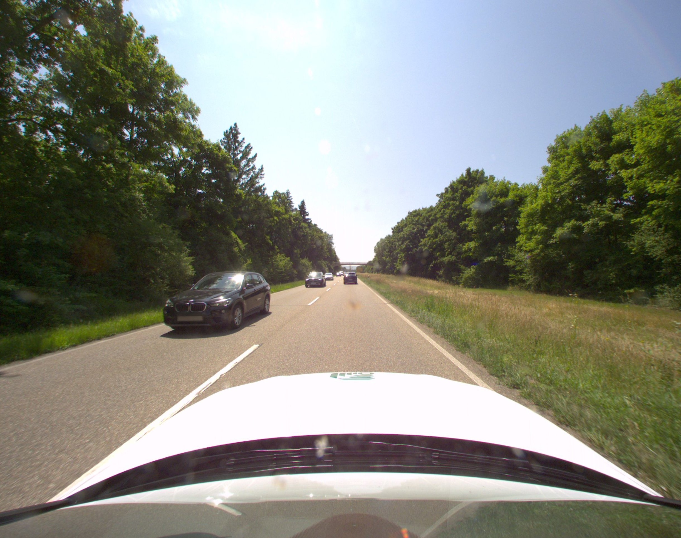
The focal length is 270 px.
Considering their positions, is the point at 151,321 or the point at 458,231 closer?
the point at 151,321

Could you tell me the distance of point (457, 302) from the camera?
32.8ft

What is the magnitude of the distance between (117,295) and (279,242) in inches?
1327

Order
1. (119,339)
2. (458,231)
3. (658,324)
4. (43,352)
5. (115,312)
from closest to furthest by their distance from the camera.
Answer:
(43,352), (119,339), (658,324), (115,312), (458,231)

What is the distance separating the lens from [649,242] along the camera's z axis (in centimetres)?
1430

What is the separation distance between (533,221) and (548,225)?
2577 mm

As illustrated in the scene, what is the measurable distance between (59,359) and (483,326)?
378 inches

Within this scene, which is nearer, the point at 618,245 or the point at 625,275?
the point at 625,275

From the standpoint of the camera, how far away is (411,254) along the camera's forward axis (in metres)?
50.0

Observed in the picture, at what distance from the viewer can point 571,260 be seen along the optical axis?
19832 millimetres

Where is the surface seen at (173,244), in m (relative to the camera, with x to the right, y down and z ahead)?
(-9.09, -1.31, 15.00)

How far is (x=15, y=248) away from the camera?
8.38m

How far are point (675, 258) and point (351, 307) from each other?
16.7 metres

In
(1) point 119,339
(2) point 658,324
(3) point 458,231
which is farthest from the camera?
(3) point 458,231

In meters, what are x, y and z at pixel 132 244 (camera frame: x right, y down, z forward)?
(-10.54, -1.24, 14.03)

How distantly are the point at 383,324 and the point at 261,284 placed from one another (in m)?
4.52

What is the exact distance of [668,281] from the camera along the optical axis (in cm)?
1456

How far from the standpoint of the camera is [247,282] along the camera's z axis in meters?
11.1

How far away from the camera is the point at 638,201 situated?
66.8 ft

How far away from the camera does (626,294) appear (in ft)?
53.1

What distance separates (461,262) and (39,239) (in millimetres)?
38179

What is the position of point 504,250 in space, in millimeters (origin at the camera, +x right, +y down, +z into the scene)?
(17694, -1967, 28628)

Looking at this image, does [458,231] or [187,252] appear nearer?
[187,252]
